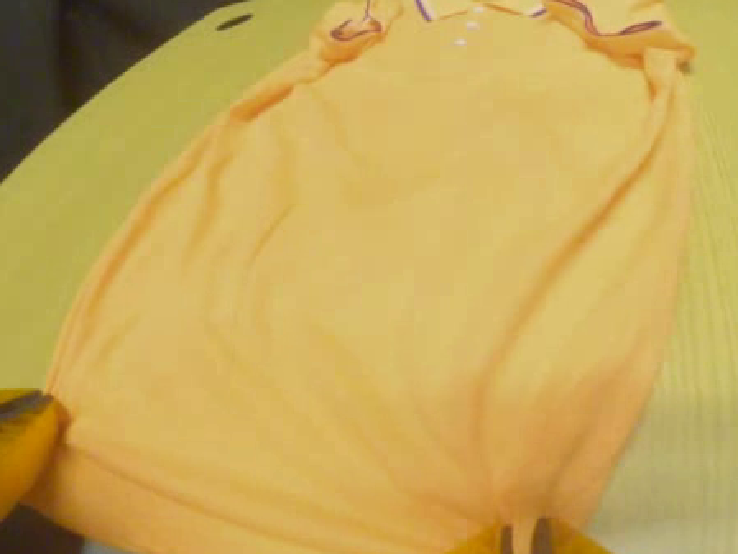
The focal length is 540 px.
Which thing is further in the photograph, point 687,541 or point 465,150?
point 465,150

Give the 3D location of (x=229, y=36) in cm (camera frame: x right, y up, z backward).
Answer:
(-19.6, 33.3, -57.9)

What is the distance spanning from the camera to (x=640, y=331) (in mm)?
162

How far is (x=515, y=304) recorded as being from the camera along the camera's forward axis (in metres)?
0.183

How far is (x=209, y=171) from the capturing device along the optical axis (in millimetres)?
310

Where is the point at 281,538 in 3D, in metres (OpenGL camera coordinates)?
(-0.035, -0.095, -0.153)

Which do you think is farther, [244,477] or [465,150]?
[465,150]

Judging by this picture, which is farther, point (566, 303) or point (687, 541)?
point (566, 303)

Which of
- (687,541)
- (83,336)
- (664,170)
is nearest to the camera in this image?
(687,541)

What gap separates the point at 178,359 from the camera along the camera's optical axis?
0.217m

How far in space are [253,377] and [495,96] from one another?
0.226m

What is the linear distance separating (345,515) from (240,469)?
44 millimetres

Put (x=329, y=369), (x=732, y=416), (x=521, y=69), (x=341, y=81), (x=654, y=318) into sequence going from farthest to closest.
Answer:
(x=341, y=81)
(x=521, y=69)
(x=329, y=369)
(x=654, y=318)
(x=732, y=416)

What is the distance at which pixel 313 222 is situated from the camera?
252 mm

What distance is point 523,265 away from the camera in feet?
0.638

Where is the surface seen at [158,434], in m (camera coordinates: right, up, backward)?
(-0.089, -0.068, -0.192)

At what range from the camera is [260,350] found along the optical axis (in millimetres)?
206

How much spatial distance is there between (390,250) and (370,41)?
0.262 m

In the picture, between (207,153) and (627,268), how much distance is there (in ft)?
0.874

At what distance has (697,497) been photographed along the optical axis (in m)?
0.119

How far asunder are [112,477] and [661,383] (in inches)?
8.62

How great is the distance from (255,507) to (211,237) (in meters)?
0.158

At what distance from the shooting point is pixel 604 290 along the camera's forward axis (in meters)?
0.178
